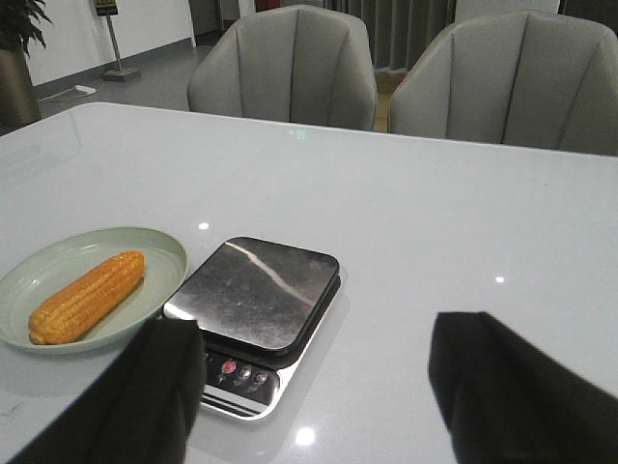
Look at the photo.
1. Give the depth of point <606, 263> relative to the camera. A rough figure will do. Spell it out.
Five hundred thirty-eight millimetres
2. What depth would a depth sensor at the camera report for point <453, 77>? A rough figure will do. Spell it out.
One thousand ninety-two millimetres
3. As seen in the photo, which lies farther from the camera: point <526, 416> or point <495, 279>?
Point <495, 279>
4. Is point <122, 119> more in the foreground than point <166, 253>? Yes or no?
No
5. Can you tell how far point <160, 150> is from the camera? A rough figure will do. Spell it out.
Eight hundred sixty-eight millimetres
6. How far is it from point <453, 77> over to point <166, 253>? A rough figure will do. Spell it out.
Eight hundred fifteen millimetres
